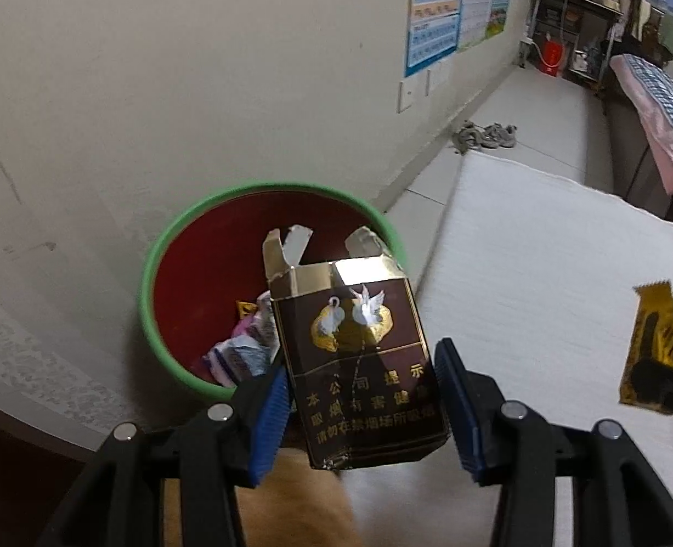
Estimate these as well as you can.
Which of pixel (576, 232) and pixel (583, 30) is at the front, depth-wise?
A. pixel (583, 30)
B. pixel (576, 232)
B

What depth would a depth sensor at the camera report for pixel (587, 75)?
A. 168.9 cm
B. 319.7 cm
A

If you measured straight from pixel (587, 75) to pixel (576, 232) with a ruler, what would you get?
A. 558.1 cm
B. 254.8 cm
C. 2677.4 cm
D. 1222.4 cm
B

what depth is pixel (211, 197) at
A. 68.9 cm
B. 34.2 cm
B

